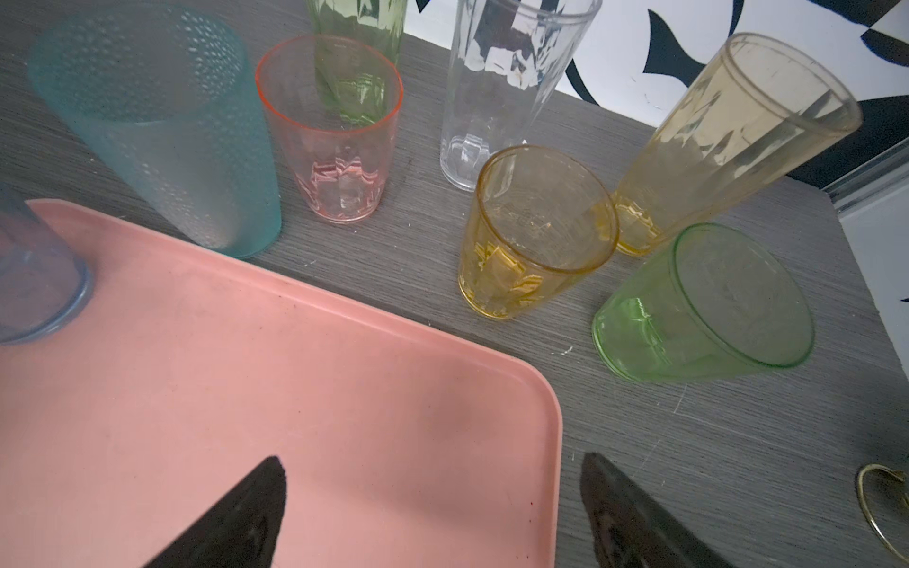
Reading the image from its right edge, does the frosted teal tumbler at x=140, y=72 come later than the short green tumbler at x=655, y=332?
yes

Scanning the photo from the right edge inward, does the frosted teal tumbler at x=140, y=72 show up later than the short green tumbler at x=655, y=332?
yes

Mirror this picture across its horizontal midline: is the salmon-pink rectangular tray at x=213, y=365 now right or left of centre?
left

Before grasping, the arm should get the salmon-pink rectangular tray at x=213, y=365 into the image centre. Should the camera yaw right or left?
left

